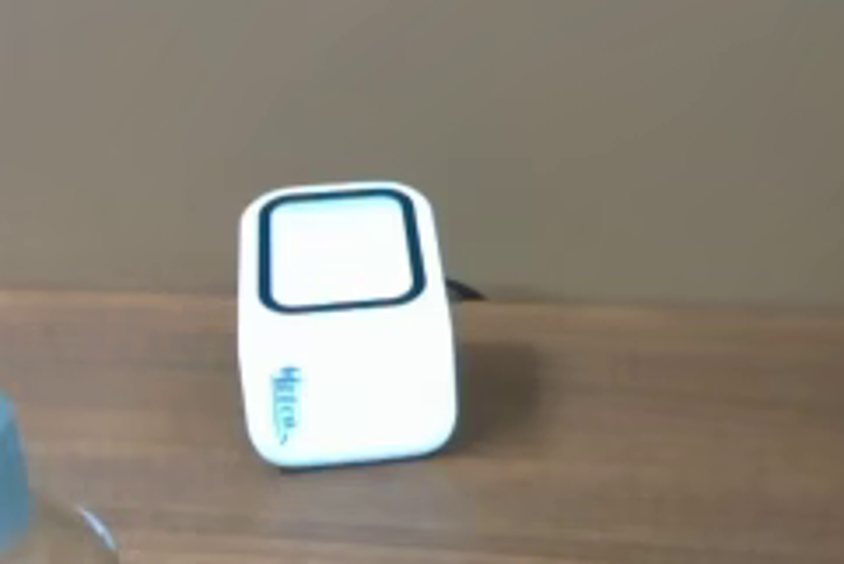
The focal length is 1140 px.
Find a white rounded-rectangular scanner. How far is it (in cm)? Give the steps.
Position in the image: (341, 282)
Edges: (240, 332), (446, 315)
Apparent size = sqrt((446 - 240)^2 + (332 - 315)^2) = 207 px
Actual size ≈ 8.7 cm
Distance = focal length * actual size / apparent size = 1140 * 8.7 / 207 = 47.9 cm
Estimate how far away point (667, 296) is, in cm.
63.8
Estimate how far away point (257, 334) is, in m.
0.477
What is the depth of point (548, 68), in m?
0.588
